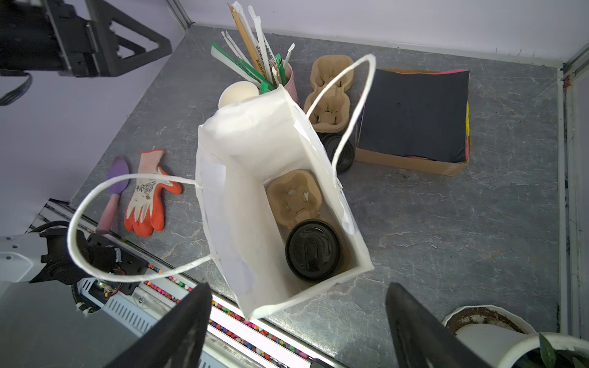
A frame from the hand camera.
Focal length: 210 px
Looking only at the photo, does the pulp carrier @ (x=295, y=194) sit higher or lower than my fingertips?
higher
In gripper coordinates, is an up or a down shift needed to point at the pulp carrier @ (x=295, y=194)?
down
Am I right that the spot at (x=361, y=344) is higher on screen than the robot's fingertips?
no
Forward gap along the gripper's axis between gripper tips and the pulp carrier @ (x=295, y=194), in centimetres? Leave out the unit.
32.7
